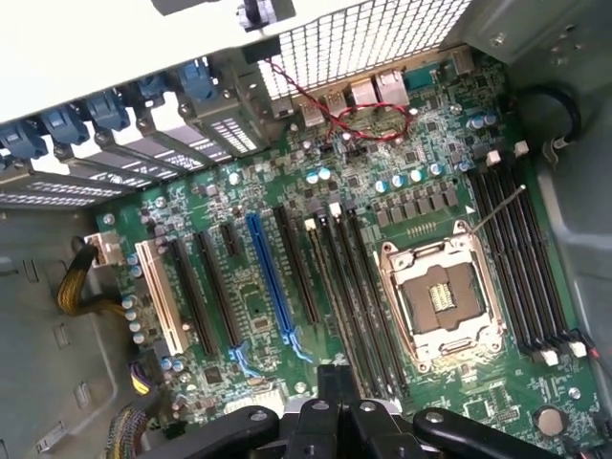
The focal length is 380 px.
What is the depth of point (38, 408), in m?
0.194
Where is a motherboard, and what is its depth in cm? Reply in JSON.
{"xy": [382, 163], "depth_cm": 27.6}
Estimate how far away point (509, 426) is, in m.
0.281
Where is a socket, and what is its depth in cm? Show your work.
Location: (442, 297)
Endpoints: (426, 244), (458, 351)
Span in the image = sqrt((458 - 426)^2 + (351 - 244)^2) = 112 px
Actual span ≈ 8.3 cm
Depth = focal length * actual span / span in the image = 380 * 8.3 / 112 = 28.2 cm
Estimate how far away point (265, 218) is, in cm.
28.0
